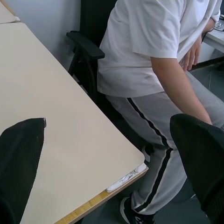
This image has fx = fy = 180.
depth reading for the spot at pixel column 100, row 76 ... 30.1 inches
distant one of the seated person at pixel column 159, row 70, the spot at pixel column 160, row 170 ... The spot at pixel column 160, row 170
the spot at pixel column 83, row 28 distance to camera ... 33.8 inches
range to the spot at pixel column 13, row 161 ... 2.5 inches
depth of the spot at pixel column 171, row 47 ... 21.9 inches
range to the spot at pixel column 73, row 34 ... 31.4 inches
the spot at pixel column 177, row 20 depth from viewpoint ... 21.3 inches
